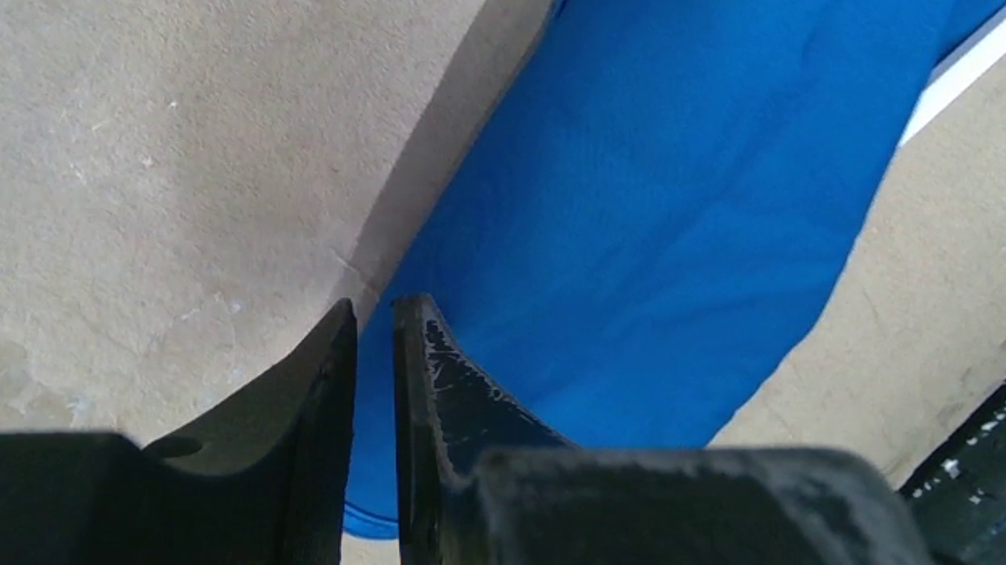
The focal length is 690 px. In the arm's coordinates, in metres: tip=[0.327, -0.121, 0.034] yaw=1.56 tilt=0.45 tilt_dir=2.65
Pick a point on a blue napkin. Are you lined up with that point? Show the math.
Blue napkin: pixel (626, 255)
Where the gripper would land: (369, 255)
Error right in the picture ≈ 0.054 m
Error up in the picture ≈ 0.008 m
Picture right, in the arm's axes = (cos(yaw), sin(yaw)) = (cos(1.56), sin(1.56)) = (0.011, 1.000)
Picture up, in the arm's axes = (-sin(yaw), cos(yaw)) = (-1.000, 0.011)
Move = error right · picture right + error up · picture up = 0.054 · (0.011, 1.000) + 0.008 · (-1.000, 0.011) = (-0.007, 0.054) m
Goal = tip + move = (0.327, -0.121) + (-0.007, 0.054) = (0.320, -0.067) m
Length of the move = √((-0.007)² + 0.054²) = 0.054 m
Lined up (within 0.02 m)? 0.054 ≥ 0.02, so no
